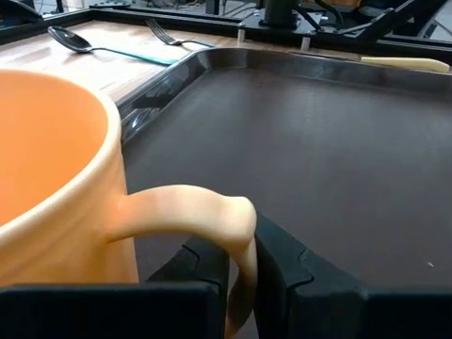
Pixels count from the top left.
Pulling the orange mug at (25, 217) to centre it in the picture: is the leading edge its left or right side? Answer in JSON.
=> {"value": "right"}
If detections are sorted by top-left-origin y in ascending order, which comes first, the orange mug at (25, 217) or the spoon at (63, 36)? Answer in JSON.
=> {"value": "the spoon"}
